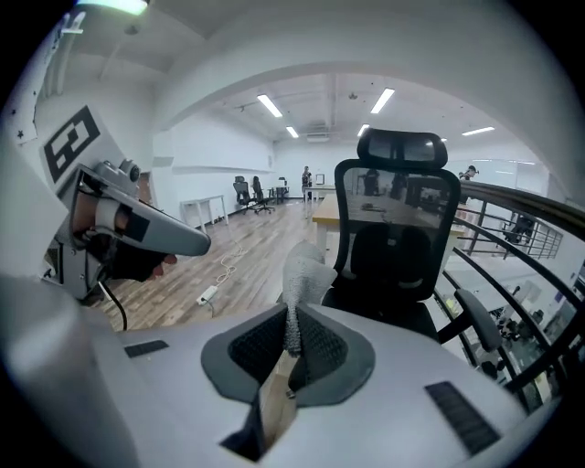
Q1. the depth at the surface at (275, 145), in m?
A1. approximately 5.52 m

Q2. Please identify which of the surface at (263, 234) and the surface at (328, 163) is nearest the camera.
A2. the surface at (263, 234)

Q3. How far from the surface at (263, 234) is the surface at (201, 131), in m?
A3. approximately 2.83 m

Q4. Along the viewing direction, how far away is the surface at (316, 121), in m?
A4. approximately 4.13 m

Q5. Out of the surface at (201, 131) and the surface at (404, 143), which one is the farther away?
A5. the surface at (201, 131)

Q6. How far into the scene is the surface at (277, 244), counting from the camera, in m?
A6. approximately 2.11 m

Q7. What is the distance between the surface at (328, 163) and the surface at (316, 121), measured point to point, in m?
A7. approximately 1.73 m

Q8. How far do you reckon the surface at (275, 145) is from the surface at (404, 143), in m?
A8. approximately 6.43 m

